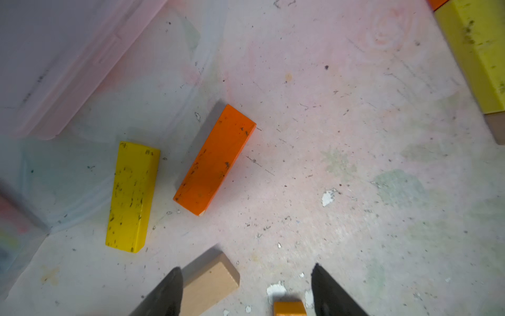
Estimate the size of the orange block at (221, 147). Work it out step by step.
True span ≈ 8.7 cm
Endpoints: (185, 208), (242, 114)
Span in pixels = √((242 − 185)² + (208 − 114)²) = 110 px
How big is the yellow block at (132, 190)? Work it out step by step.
True span ≈ 8.9 cm
Endpoints: (123, 250), (140, 144)
Span in pixels = √((140 − 123)² + (250 − 144)²) = 107 px
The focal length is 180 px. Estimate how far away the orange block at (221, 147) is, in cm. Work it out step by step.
Distance from the camera = focal length × true span ÷ span in pixels = 180 × 8.7 ÷ 110 = 14.2 cm
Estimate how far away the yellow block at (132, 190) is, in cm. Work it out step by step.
Distance from the camera = focal length × true span ÷ span in pixels = 180 × 8.9 ÷ 107 = 15.0 cm
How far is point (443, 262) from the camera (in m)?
0.163
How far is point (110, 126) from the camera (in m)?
0.160
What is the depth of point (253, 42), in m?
0.147
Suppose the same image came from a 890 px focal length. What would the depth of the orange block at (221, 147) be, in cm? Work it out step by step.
Distance from the camera = focal length × true span ÷ span in pixels = 890 × 8.7 ÷ 110 = 70.4 cm
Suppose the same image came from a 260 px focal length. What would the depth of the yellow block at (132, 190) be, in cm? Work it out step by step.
Distance from the camera = focal length × true span ÷ span in pixels = 260 × 8.9 ÷ 107 = 21.6 cm
